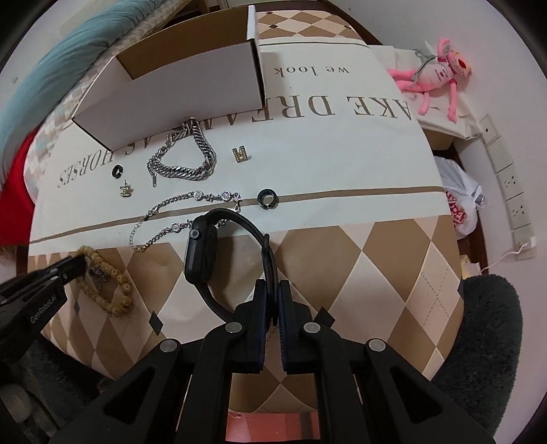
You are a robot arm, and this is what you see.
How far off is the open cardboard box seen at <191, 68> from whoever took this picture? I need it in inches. 4.2
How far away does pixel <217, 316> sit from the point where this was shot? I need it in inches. 4.7
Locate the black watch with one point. <202, 253>
